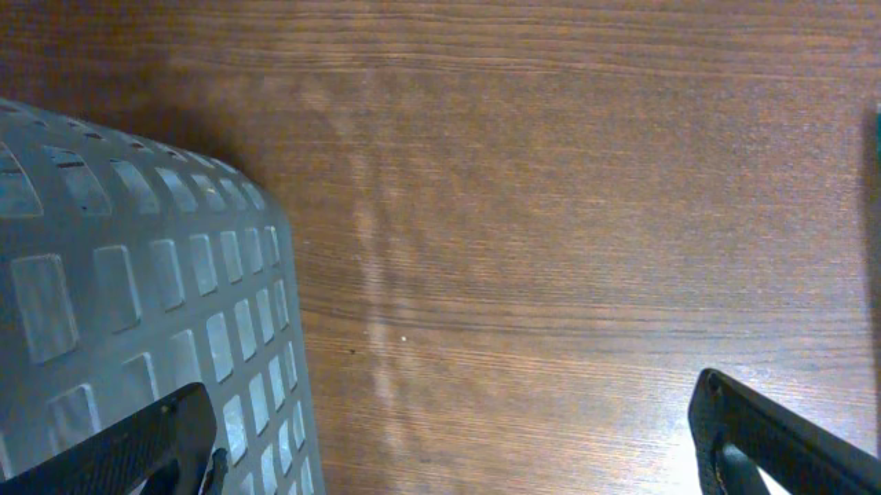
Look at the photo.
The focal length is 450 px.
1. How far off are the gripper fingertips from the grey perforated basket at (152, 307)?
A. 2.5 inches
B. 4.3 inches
B
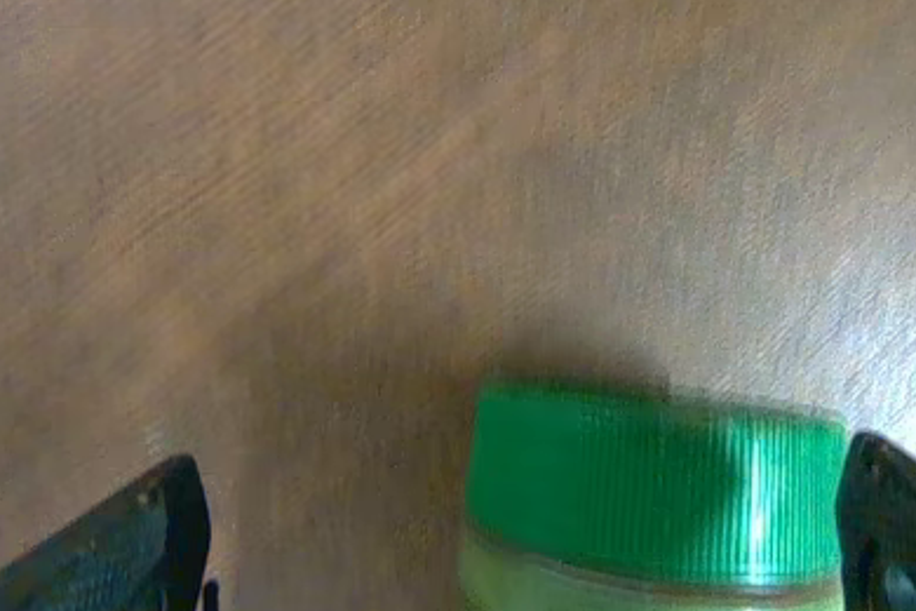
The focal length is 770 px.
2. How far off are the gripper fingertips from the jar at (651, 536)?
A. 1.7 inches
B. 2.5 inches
A
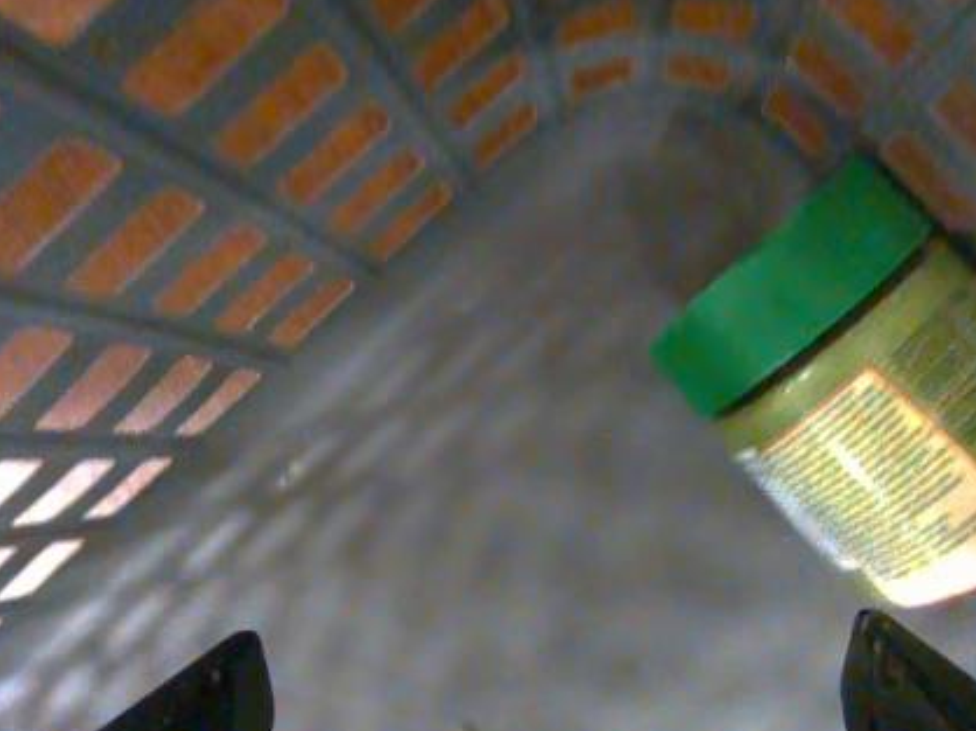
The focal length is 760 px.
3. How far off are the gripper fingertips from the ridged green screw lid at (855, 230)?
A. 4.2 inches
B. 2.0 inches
A
